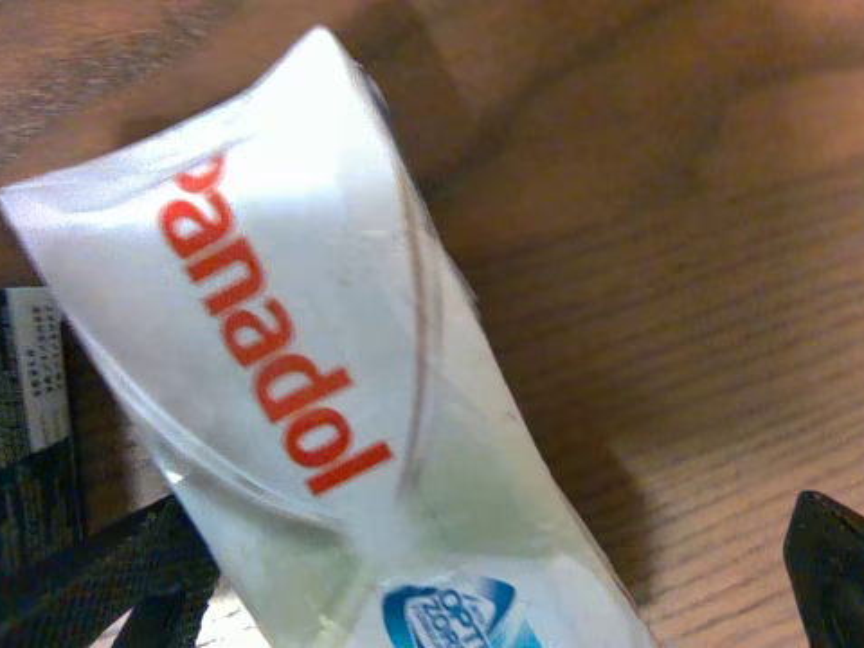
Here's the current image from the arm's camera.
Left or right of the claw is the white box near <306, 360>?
left
